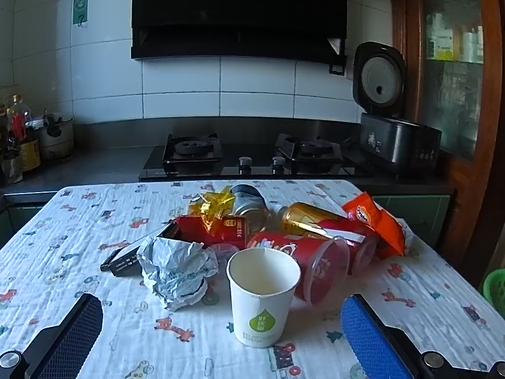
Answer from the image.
Question: Please determine how far apart the stove at [191, 157] and the orange snack bag at [362, 209] are. (Unit: cm) Tell me briefly.
Answer: Just about 68.4cm.

Question: Who's farther from the camera here, the orange snack bag at [362, 209] or the white paper cup at [263, 276]? Tell me briefly.
Answer: The orange snack bag, I'd say.

Question: What is the true length of the white paper cup at [263, 276], not its size in pixels? (Unit: cm) Tell me briefly.
Answer: Estimated 10.0cm.

Question: Give me the depth of the stove at [191, 157]. (Unit: cm) Answer in a sentence.
Answer: The camera is 96.5cm from the stove at [191, 157].

